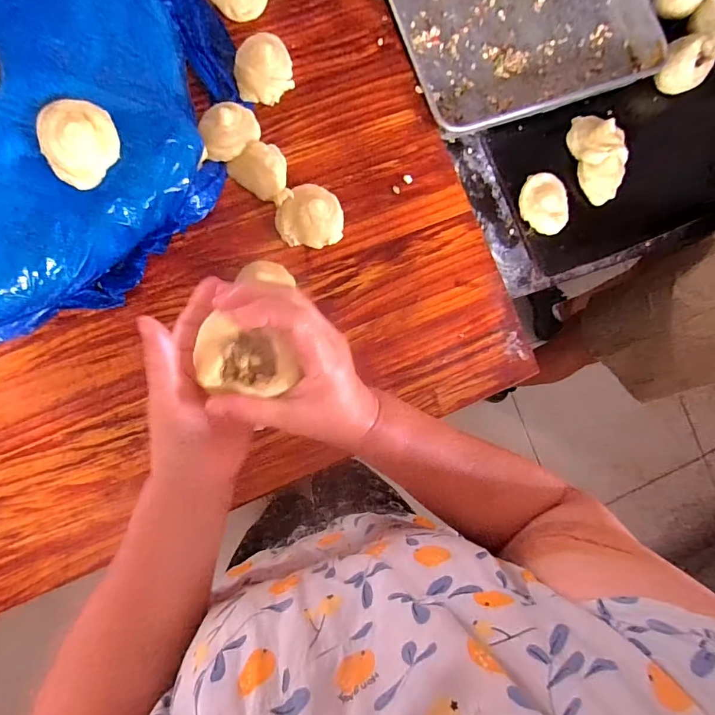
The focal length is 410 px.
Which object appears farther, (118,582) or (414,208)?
(414,208)

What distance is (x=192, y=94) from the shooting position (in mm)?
577

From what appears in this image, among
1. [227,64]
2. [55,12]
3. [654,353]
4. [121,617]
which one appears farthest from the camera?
[654,353]

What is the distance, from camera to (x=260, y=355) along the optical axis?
0.921ft

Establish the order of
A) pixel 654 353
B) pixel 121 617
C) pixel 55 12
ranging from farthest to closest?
1. pixel 654 353
2. pixel 55 12
3. pixel 121 617

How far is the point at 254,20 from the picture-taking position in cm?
59.4

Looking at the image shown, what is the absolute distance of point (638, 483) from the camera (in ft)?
4.86

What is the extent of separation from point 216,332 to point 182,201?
31.6cm

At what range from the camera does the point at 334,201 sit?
0.56 meters

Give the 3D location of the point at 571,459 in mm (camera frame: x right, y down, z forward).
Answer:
(760, 374, 1526)

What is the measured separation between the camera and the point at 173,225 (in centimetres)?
52.4

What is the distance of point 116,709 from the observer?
0.23 meters

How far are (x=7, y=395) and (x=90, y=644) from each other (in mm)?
360

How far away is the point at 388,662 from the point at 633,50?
3.004ft

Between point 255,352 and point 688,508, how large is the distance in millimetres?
1724

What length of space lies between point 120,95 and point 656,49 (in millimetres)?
774

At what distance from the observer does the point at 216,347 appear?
10.67 inches

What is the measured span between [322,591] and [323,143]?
1.839 ft

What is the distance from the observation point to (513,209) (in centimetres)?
68.2

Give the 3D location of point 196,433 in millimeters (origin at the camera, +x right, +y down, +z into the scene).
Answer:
(-110, 53, 272)

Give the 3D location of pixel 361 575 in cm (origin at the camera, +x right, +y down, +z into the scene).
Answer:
(0.2, 14.6, 26.7)

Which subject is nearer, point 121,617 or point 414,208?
point 121,617

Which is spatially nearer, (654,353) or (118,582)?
(118,582)
